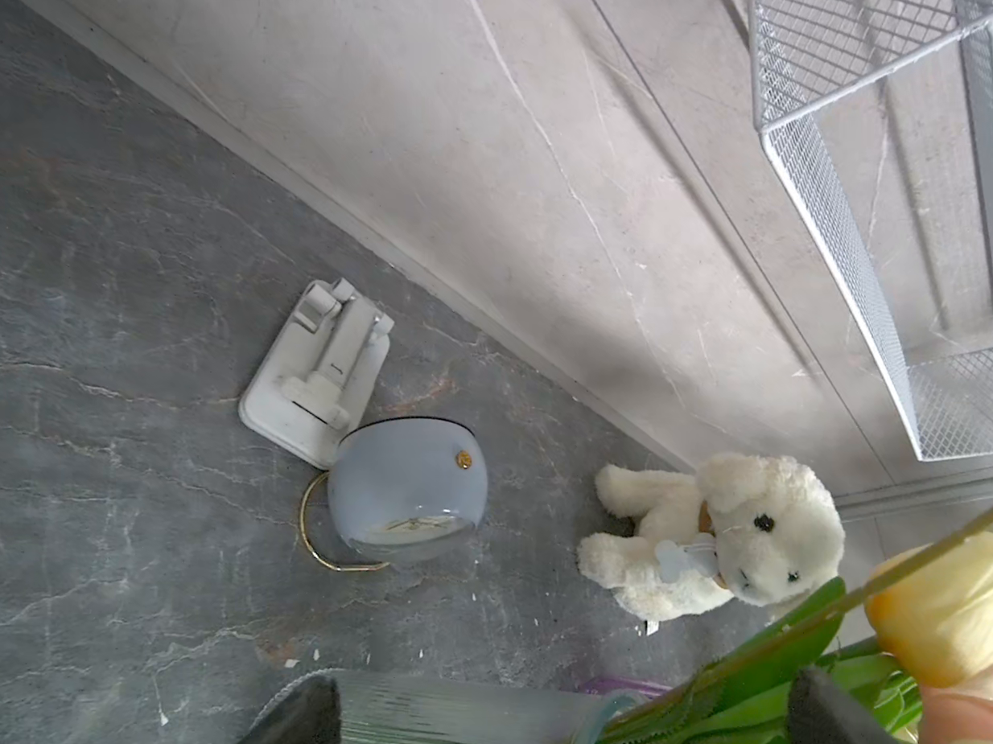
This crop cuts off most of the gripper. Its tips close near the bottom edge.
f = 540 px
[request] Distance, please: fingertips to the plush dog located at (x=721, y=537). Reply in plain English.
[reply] roughly 396 millimetres
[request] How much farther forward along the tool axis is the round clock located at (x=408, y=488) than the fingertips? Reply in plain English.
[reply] Estimated 169 millimetres.
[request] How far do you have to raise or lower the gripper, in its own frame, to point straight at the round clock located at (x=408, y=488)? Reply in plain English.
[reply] The gripper should go 75 millimetres down.
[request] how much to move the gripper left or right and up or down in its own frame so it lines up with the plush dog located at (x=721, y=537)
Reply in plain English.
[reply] The gripper should go 135 millimetres right and 217 millimetres down.
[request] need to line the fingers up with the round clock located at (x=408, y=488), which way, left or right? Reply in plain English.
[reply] Left, that's it.
